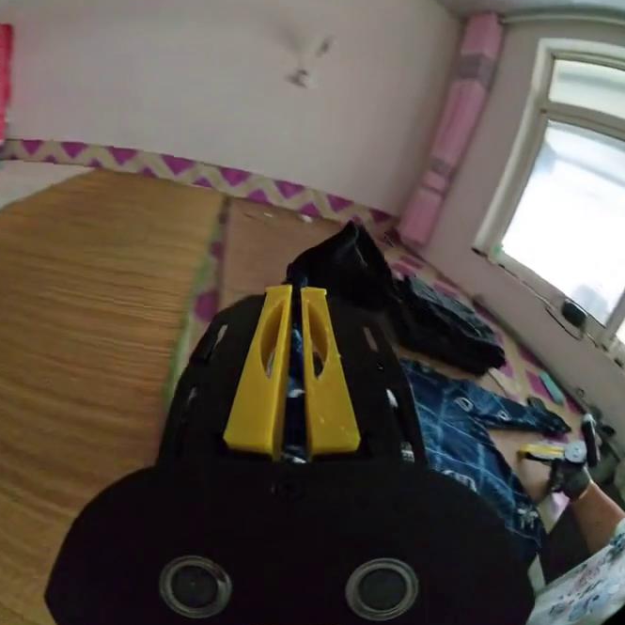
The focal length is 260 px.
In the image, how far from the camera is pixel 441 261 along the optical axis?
235.6cm

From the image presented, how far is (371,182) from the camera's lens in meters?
2.430

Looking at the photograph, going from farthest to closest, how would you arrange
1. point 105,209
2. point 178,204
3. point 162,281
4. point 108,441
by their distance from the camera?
point 178,204 > point 105,209 > point 162,281 > point 108,441

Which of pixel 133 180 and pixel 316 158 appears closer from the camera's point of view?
pixel 133 180

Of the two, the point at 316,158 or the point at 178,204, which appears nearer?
the point at 178,204

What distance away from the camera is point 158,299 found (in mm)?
704

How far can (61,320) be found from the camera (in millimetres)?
477

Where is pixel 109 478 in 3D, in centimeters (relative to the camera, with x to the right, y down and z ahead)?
(-32.4, 28.4, 30.5)

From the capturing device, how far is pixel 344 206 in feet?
8.256

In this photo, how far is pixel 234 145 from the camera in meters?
1.853

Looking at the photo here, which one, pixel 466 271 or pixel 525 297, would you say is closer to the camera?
pixel 525 297

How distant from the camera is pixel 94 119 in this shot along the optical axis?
4.219 ft

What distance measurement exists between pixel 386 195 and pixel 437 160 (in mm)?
645

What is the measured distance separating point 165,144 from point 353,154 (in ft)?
5.535

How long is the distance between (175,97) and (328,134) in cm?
135.2

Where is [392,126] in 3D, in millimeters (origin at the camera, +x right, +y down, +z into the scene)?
(796, -1751, 2079)

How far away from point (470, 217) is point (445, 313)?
5.498 feet

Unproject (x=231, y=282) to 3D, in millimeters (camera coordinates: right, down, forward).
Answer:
(-303, -111, 959)

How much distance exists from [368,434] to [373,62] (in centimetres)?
276.4

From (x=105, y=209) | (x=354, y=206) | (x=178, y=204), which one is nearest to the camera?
(x=105, y=209)

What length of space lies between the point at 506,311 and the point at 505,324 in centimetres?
12.6

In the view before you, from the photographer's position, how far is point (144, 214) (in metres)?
1.118

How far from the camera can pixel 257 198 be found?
86.88 inches
